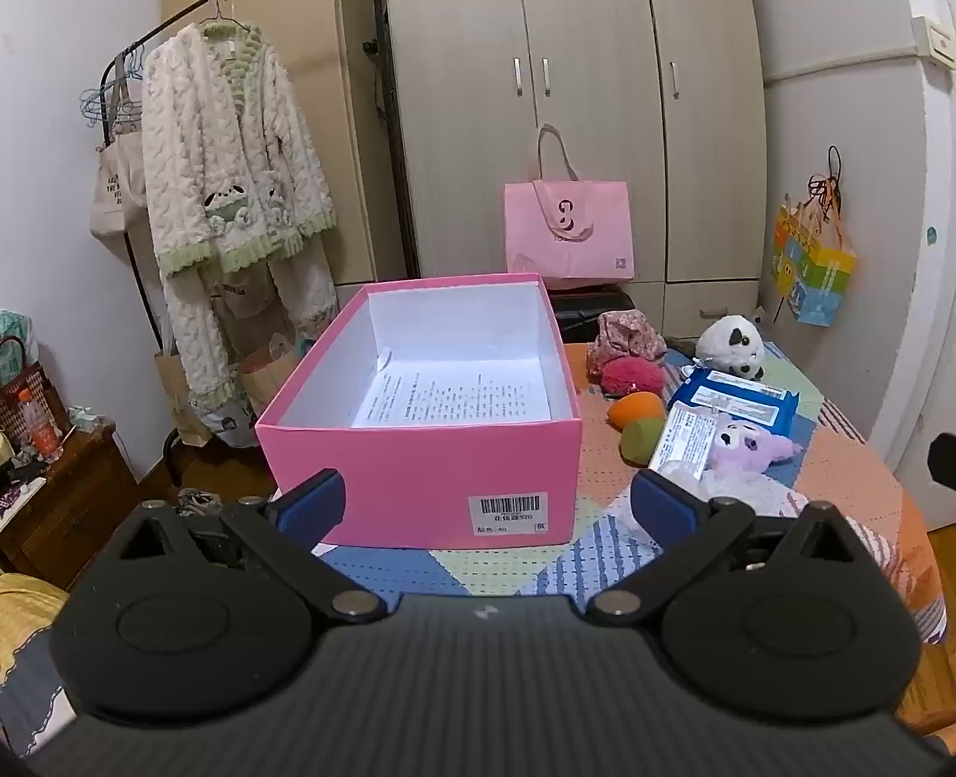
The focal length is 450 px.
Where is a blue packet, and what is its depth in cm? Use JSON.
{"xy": [736, 400], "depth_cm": 39.2}
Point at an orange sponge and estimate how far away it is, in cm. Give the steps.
Position in the image: (636, 409)
Edges: (607, 417), (662, 401)
Size in pixels = √((662 − 607)² + (417 − 401)²) = 57 px
Real size ≈ 5.3 cm
Distance = focal length × real size ÷ size in pixels = 450 × 5.3 ÷ 57 = 41.8 cm
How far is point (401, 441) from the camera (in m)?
0.250
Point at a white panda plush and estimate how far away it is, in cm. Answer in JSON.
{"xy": [733, 345], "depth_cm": 42.5}
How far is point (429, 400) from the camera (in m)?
0.473
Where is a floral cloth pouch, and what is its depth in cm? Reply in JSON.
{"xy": [627, 333], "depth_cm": 44.4}
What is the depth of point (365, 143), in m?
1.201
